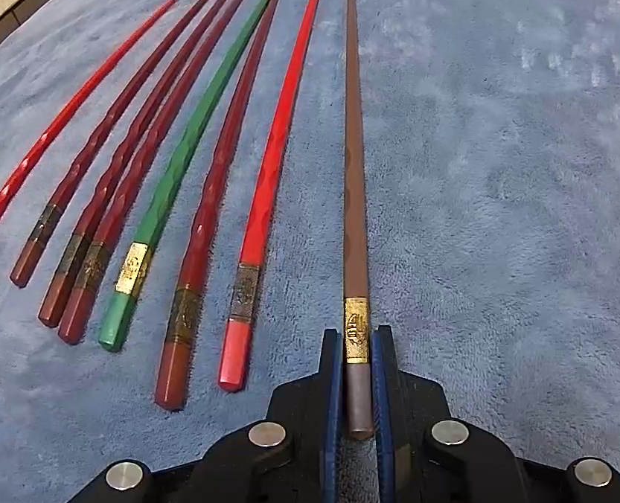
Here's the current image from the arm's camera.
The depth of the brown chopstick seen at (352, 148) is 16.8 cm.
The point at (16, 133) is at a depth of 23.9 cm.
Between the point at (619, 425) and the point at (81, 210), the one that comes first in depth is the point at (619, 425).
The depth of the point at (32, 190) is 20.3 cm.
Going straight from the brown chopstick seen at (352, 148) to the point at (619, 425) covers 13.0 cm.
